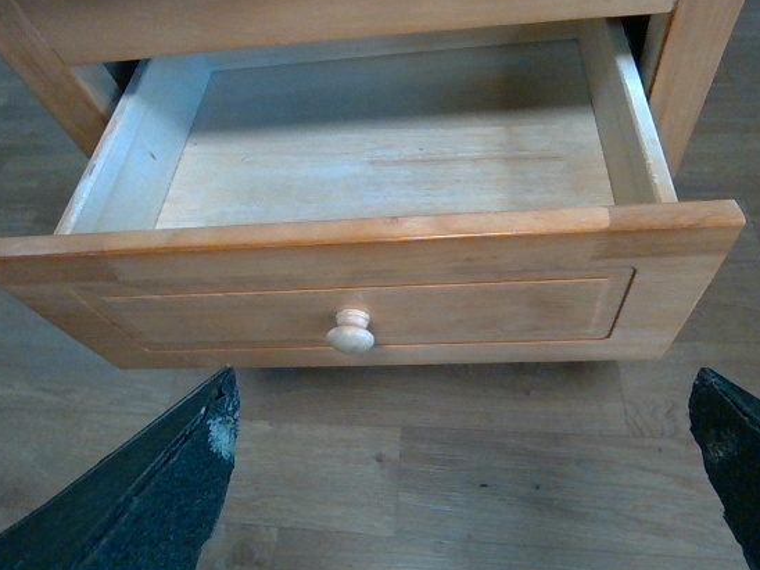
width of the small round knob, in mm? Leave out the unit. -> 22
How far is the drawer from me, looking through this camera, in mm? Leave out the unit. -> 263
